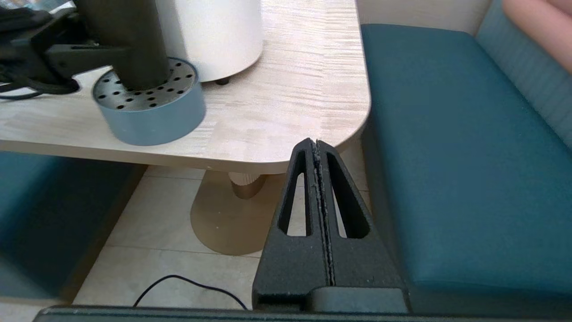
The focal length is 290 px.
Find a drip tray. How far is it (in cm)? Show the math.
Location: (152, 112)
Endpoints: (102, 114), (202, 92)
Apparent size = √((202 − 102)² + (114 − 92)²) = 102 px
Actual size ≈ 11.3 cm
Depth = focal length × actual size ÷ apparent size = 290 × 11.3 ÷ 102 = 32.1 cm
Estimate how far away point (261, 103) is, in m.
0.40
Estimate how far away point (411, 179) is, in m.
0.68
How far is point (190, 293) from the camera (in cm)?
91.8
